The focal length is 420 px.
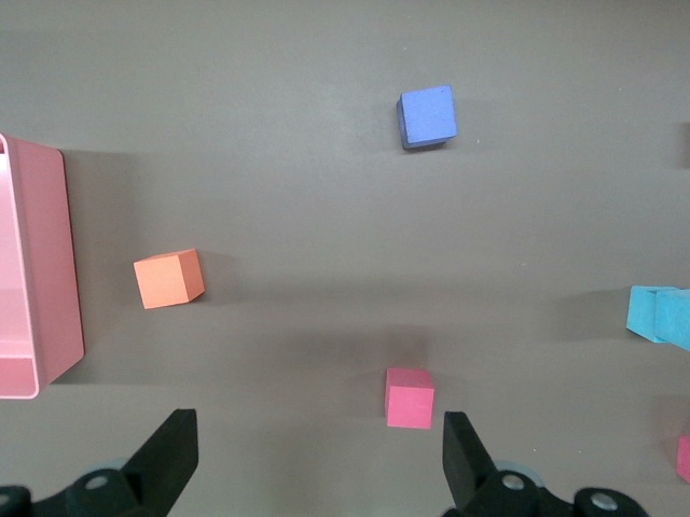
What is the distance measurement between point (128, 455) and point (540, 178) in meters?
0.729

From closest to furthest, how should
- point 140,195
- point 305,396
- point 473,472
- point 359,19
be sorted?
point 473,472 → point 359,19 → point 140,195 → point 305,396

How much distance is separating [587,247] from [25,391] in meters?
0.763

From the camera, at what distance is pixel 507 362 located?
0.602 m

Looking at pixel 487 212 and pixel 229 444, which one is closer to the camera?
pixel 487 212

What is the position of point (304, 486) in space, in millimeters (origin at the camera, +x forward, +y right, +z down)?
(643, -68, 346)

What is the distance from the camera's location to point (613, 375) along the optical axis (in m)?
0.603

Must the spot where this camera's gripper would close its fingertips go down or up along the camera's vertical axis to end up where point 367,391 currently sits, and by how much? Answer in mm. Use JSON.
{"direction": "down", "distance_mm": 126}

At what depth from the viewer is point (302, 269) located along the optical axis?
58.4cm

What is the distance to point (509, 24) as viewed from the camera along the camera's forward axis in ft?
1.720

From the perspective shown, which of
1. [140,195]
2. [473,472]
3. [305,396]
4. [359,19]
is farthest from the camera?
[305,396]

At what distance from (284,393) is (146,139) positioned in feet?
1.328

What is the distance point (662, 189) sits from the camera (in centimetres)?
55.5

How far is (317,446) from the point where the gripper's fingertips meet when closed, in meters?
0.515

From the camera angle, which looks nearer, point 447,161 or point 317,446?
point 447,161

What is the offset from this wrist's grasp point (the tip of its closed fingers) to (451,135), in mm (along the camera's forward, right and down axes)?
(328, 132, -214)

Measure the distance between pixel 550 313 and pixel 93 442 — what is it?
0.711m

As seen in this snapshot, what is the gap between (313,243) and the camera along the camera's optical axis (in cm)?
57.7

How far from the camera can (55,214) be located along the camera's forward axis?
1.785 ft

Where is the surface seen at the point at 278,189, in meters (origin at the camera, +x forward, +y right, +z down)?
(0.565, -0.094, -0.100)

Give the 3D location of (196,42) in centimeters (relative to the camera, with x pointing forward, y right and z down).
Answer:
(53.5, -19.6, -28.5)

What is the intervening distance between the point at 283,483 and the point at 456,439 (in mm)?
602

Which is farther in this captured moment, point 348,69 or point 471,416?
point 471,416

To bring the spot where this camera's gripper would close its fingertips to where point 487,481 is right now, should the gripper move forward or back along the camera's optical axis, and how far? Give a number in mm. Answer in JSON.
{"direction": "back", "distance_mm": 56}

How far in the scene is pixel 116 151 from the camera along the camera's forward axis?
1.839ft

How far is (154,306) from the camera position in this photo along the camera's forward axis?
0.535m

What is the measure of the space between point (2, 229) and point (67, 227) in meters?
0.096
